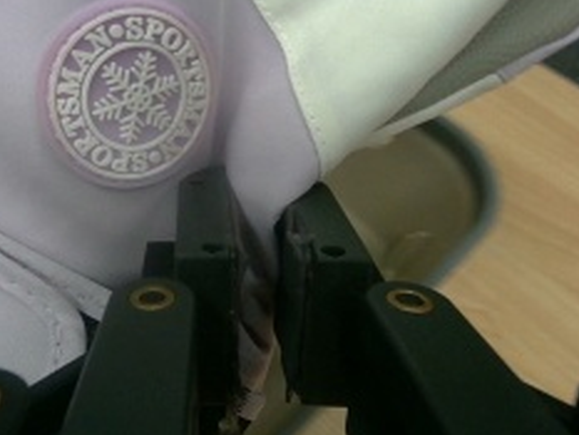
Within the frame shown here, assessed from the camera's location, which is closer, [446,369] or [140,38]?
[446,369]

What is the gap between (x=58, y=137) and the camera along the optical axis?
0.088 m

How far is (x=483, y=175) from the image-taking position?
22.1cm

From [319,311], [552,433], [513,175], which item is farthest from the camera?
[513,175]

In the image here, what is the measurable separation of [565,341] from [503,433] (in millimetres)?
266

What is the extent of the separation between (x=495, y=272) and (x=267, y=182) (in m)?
0.235

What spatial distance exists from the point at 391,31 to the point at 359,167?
17.9 cm

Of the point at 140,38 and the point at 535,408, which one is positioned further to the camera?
the point at 140,38

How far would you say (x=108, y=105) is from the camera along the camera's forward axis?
8.9 centimetres

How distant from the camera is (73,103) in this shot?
3.41 inches

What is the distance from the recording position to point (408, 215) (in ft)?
0.859

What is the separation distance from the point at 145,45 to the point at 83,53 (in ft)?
0.034

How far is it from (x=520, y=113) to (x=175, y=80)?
1.063ft

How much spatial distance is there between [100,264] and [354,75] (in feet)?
0.190

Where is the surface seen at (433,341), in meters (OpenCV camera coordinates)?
(0.016, 0.014, 0.065)

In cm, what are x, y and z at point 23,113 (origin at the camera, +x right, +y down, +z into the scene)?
(-4.5, -1.8, 8.5)

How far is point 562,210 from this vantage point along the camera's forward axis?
0.333 m

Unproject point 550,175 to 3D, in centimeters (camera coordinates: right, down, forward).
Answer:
(15.0, -2.5, 34.5)

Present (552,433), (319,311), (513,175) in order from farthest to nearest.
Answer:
(513,175), (319,311), (552,433)

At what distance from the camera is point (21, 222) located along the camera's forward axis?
9.1 centimetres

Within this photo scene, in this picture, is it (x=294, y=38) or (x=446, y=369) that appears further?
(x=294, y=38)

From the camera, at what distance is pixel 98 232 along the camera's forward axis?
0.097m

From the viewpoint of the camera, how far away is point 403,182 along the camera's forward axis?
0.256m
